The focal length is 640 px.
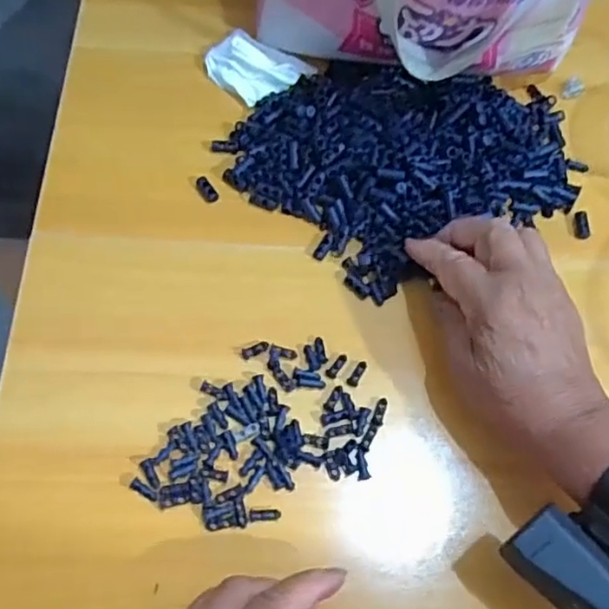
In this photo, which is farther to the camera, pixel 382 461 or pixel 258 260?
pixel 258 260

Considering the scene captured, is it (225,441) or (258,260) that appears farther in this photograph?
(258,260)

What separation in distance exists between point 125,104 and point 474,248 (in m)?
0.271

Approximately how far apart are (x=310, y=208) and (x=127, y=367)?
0.516ft

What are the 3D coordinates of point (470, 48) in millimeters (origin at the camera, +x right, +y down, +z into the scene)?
(106, -163, 420)

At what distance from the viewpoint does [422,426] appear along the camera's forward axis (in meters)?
0.372

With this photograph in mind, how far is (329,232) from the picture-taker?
1.385ft

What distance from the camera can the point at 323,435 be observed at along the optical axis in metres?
0.369

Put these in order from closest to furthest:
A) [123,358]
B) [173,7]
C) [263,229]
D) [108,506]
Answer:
[108,506]
[123,358]
[263,229]
[173,7]

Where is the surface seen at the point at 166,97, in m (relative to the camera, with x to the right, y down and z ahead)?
(-0.101, -0.151, 0.472)

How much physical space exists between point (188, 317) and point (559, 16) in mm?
307

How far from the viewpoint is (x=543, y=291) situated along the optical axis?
1.142ft

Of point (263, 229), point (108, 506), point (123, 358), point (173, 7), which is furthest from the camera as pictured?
point (173, 7)

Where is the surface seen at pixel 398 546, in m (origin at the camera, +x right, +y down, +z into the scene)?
(0.051, 0.132, 0.346)

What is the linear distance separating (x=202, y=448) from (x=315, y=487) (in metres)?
0.068

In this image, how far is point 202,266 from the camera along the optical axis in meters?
0.412

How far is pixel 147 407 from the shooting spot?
0.370m

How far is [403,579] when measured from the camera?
1.128 feet

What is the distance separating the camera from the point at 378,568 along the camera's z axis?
1.120 ft

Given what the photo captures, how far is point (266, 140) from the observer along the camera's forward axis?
0.441 meters

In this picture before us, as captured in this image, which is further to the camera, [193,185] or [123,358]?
[193,185]

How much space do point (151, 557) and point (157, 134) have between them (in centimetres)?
28.5

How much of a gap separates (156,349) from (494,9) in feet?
0.947
